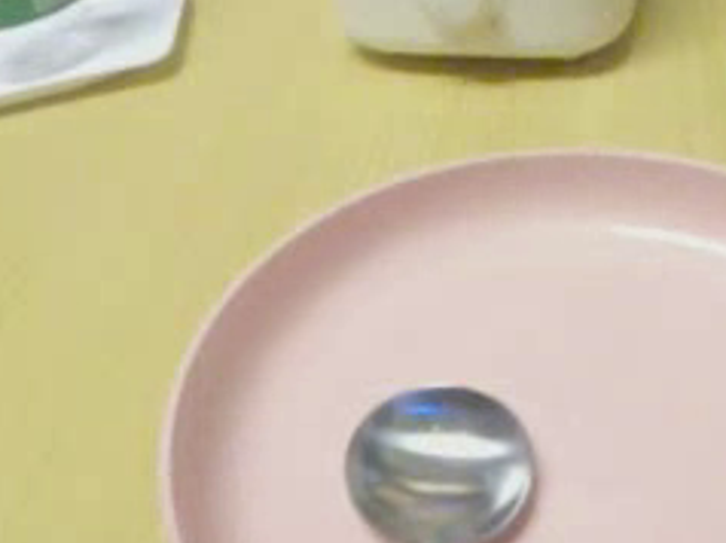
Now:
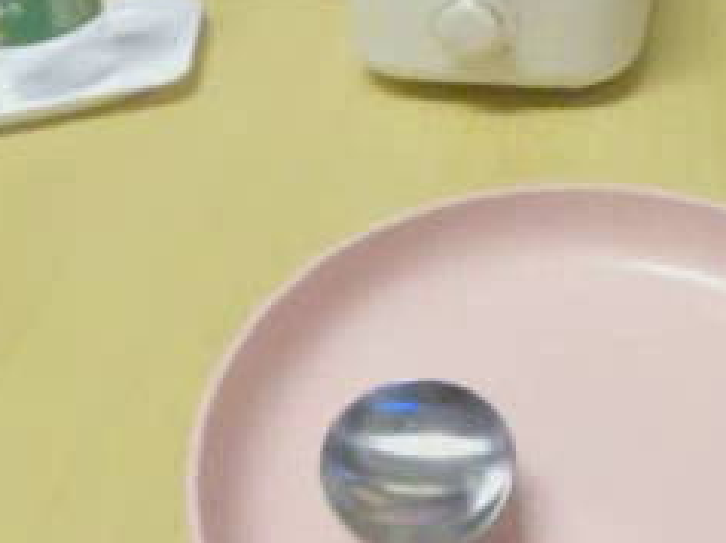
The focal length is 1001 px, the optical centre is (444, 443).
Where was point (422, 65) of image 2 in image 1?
[408, 37]
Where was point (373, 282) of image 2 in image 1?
[358, 250]
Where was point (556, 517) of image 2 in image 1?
[559, 489]
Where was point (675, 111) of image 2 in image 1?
[668, 79]
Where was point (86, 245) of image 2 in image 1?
[68, 225]
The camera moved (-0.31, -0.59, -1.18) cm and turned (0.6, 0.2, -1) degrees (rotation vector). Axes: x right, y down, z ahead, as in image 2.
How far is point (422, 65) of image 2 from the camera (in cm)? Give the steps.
Same point in image 1: (408, 37)
Lens distortion: too large to triangulate
Depth ≈ 41.0 cm
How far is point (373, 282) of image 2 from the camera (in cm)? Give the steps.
Same point in image 1: (358, 250)
Lens distortion: too large to triangulate
Depth ≈ 30.2 cm
